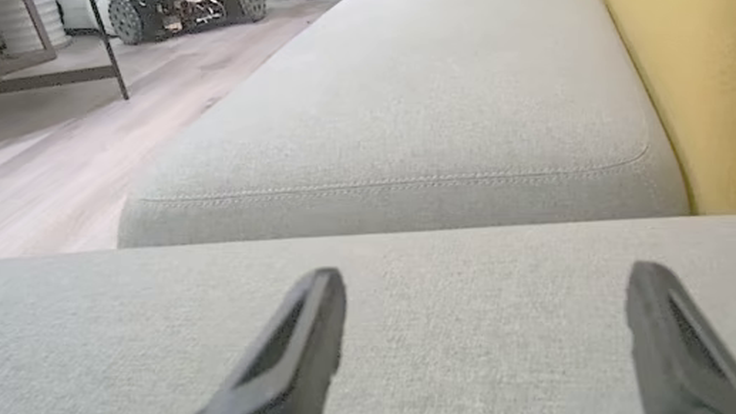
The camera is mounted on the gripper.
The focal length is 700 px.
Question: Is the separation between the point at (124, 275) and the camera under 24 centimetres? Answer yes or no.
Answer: no

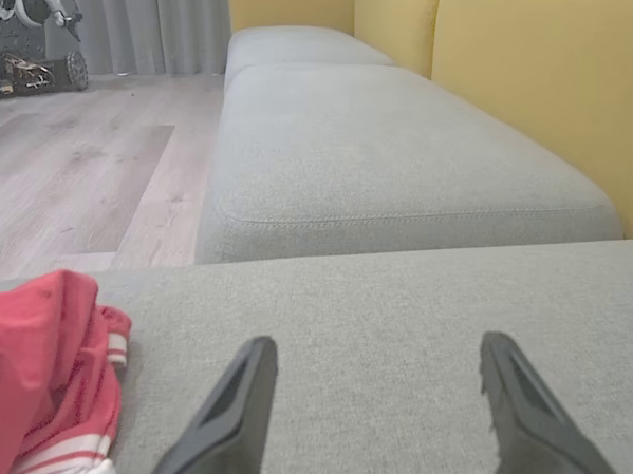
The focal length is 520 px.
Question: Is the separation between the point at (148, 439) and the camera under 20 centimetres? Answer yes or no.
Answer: no

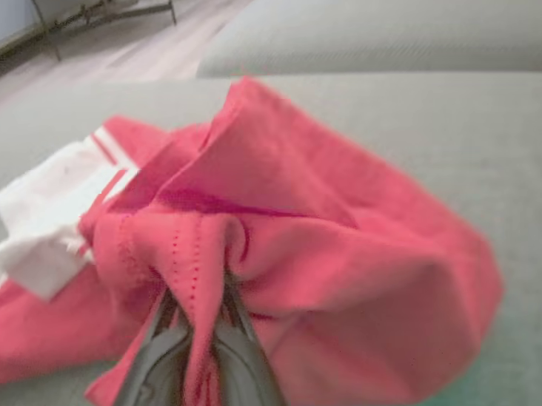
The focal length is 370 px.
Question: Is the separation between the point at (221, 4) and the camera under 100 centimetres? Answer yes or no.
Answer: no

